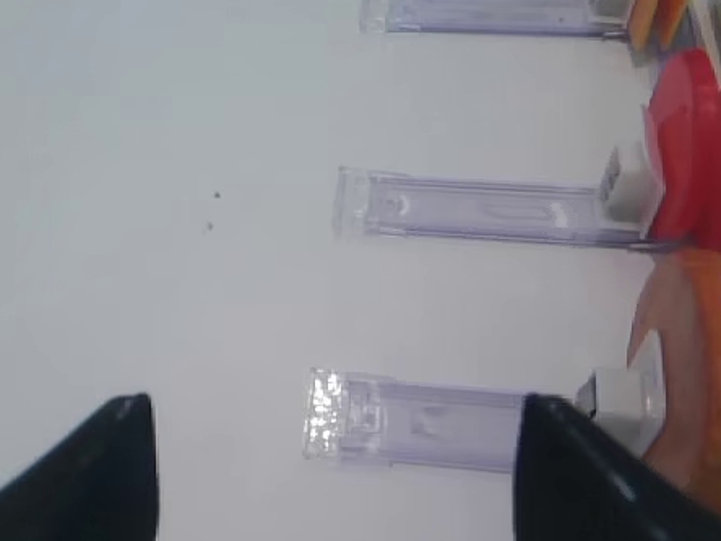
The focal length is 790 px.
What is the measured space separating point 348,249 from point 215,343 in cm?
7.8

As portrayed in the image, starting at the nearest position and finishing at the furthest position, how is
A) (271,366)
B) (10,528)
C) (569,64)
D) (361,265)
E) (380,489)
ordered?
1. (10,528)
2. (380,489)
3. (271,366)
4. (361,265)
5. (569,64)

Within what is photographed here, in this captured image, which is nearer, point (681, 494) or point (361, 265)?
point (681, 494)

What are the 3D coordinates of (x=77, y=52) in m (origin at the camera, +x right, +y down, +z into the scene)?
(-0.168, -0.129, 0.464)

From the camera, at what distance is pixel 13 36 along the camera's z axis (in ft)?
1.555

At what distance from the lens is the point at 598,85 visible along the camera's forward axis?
43.7cm

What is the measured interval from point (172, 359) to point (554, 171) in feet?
0.686

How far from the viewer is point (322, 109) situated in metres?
0.434

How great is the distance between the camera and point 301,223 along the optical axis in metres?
0.391

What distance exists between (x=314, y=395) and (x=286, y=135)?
152 mm

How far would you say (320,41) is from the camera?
465 mm

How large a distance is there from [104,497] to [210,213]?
12.29 inches

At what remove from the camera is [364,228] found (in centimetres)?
38.9

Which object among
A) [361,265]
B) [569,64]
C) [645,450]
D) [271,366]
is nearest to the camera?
[645,450]

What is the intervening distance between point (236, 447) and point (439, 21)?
0.279m

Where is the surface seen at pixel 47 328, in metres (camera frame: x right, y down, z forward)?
(-0.143, 0.027, 0.360)

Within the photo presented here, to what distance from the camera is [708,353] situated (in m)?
0.243

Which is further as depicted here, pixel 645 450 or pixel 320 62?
pixel 320 62

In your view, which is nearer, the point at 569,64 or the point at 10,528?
the point at 10,528

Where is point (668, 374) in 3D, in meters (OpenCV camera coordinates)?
(0.102, 0.034, 0.272)

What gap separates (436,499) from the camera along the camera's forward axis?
1.035 feet

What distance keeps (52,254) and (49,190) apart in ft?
0.135

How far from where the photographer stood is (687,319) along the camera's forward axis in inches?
10.20
